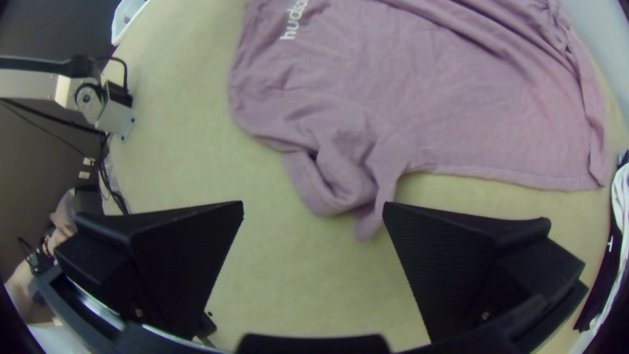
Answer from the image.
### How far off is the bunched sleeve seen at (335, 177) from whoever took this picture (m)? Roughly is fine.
0.19 m, roughly.

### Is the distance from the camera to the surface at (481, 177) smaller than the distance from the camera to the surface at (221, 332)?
yes

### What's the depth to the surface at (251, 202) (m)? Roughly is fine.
It's roughly 0.21 m from the lens.

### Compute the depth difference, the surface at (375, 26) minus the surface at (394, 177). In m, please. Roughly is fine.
Depth difference is 0.03 m.

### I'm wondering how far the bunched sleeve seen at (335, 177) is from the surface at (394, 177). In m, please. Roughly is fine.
Just about 0.05 m.

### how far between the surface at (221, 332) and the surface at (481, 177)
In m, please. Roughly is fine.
Just about 0.33 m.

